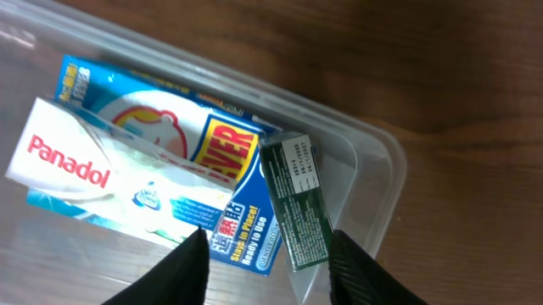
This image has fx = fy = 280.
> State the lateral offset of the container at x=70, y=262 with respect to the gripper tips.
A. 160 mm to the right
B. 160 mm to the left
B
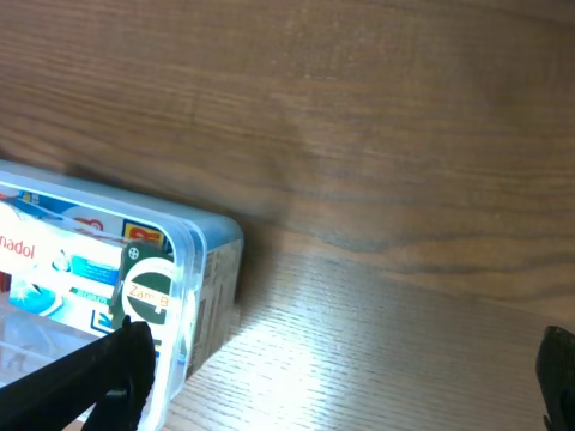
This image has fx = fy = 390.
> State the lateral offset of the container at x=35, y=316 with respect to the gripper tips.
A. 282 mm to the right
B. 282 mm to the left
B
